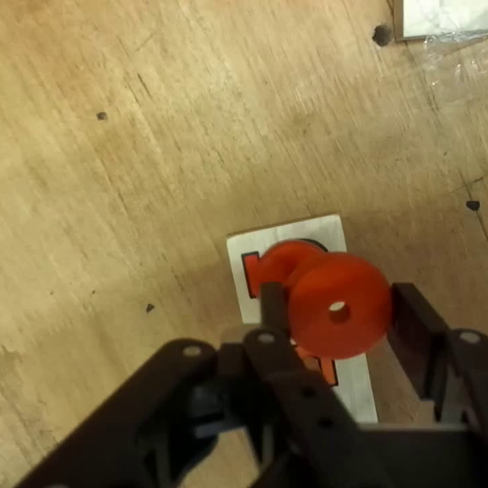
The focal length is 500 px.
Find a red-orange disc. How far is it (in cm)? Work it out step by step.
Position in the image: (335, 285)
Endpoints: (334, 253), (344, 357)
Apparent span = sqrt((344 - 334)^2 + (357 - 253)^2) = 104 px
Physical span: about 3.4 cm
Depth = focal length * physical span / apparent span = 500 * 3.4 / 104 = 16.3 cm
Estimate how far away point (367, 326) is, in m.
0.161
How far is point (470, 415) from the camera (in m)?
0.095
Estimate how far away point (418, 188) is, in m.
0.235
